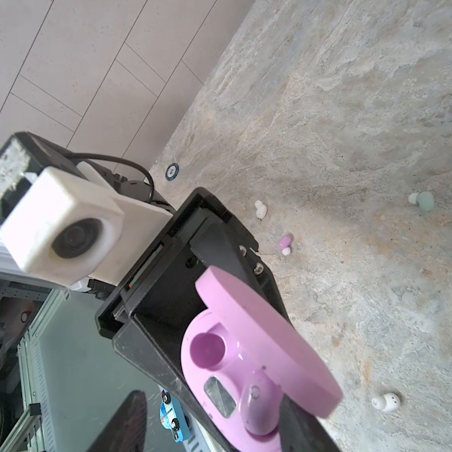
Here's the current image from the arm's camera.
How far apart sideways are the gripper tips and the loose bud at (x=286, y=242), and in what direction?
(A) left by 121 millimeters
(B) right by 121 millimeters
(B)

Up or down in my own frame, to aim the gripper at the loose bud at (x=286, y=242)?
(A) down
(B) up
(A)

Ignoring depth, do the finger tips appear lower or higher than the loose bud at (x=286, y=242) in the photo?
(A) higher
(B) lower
(B)

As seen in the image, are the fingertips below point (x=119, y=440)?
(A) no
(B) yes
(A)

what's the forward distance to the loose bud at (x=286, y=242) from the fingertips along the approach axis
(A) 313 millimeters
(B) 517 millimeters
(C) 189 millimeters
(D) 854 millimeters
(A)

